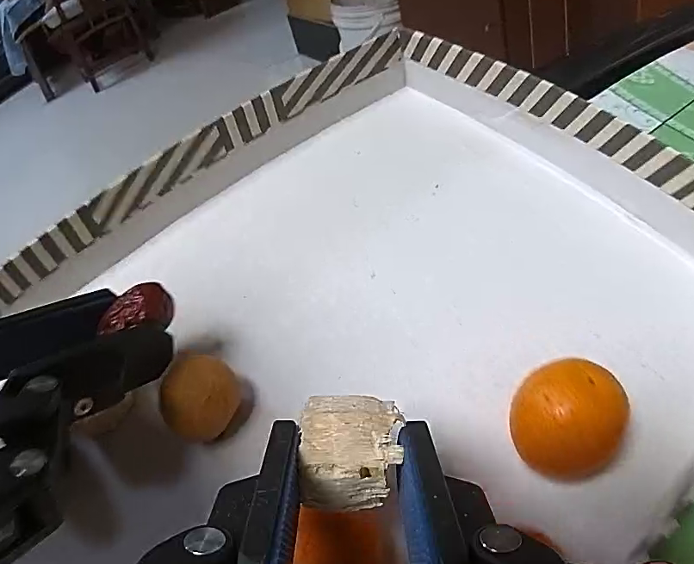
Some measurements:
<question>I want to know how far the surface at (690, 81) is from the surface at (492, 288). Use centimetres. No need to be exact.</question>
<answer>About 23 centimetres.</answer>
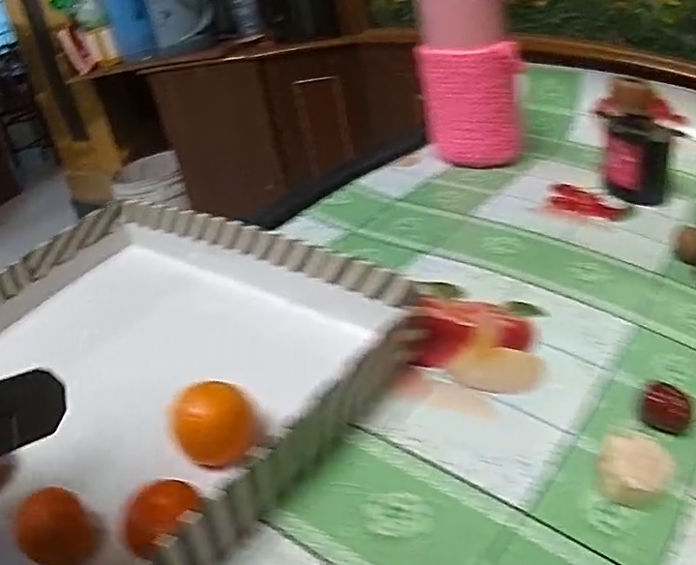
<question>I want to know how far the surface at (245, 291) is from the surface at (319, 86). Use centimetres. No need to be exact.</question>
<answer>About 122 centimetres.</answer>
